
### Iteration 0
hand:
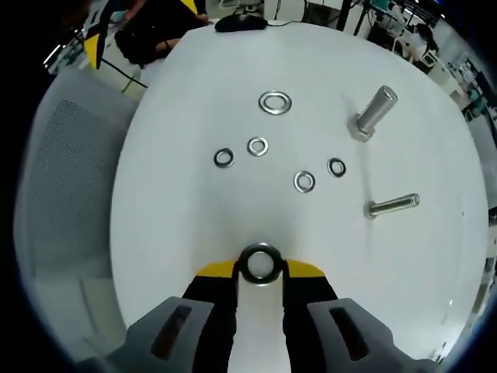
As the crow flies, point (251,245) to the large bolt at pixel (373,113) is 16 centimeters.

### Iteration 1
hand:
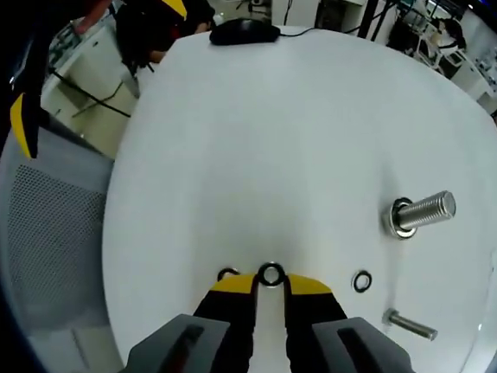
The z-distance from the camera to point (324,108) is 16 centimeters.
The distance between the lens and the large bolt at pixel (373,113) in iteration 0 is 11 centimeters.

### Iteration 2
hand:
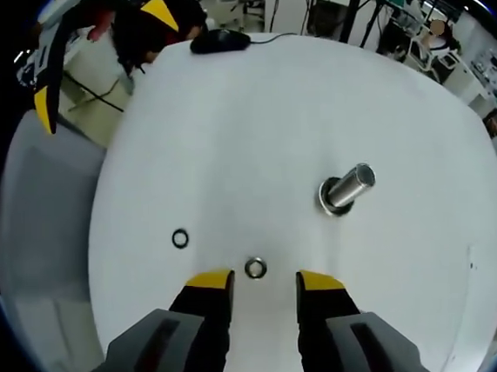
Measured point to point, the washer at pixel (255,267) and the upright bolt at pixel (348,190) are 10 centimeters apart.
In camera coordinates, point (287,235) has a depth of 15 centimeters.
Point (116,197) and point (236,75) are 22 centimeters apart.

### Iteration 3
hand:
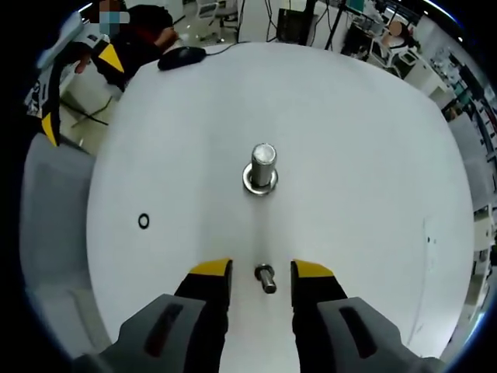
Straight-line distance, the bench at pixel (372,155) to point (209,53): 36 centimeters.
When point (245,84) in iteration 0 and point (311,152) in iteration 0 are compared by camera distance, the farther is point (245,84) in iteration 0.
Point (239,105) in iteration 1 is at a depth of 17 centimeters.
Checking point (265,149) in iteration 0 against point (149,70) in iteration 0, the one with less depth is point (265,149) in iteration 0.
